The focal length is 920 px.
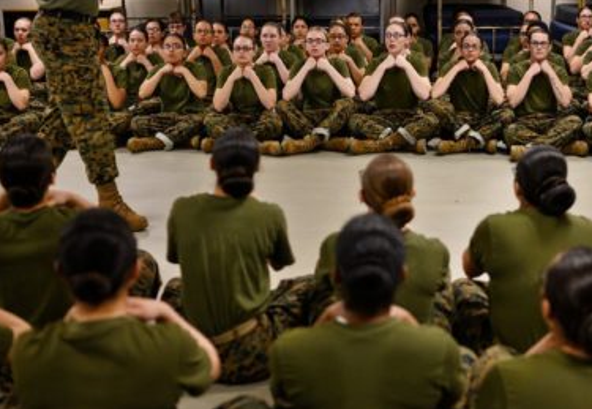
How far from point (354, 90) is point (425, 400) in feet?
17.3

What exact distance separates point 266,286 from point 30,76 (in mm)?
5742

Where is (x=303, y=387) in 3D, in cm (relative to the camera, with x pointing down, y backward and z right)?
(43, -217, 2)

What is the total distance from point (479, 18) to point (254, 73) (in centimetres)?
434

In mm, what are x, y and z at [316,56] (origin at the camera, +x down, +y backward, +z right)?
(-1157, -7180, 160)

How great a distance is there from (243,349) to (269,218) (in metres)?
0.47

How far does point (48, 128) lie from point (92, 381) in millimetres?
3228

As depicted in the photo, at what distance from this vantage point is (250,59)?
7.09 m

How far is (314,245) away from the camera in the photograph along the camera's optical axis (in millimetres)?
4948

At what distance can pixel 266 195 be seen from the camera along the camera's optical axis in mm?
5997

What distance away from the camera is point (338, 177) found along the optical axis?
21.2 feet

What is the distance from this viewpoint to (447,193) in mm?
5943

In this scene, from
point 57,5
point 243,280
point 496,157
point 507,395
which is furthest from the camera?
point 496,157

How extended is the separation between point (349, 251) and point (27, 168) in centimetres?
131

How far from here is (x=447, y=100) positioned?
23.6 feet

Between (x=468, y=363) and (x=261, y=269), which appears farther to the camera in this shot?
(x=261, y=269)

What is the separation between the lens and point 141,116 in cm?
770

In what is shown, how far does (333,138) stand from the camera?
24.1 feet

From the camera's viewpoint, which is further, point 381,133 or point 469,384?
point 381,133

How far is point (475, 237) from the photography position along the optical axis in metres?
3.09

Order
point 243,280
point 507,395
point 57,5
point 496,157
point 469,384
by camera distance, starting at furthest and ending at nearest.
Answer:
point 496,157 > point 57,5 > point 243,280 > point 469,384 > point 507,395

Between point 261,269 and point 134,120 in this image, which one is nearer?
point 261,269

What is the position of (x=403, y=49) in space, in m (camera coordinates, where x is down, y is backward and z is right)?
(-1.20, -7.09, 0.83)
